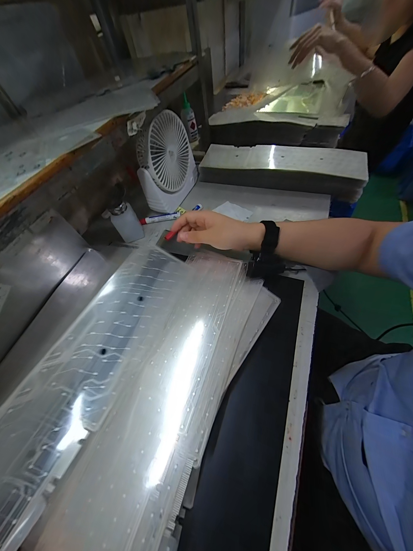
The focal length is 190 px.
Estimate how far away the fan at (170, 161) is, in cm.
49.9
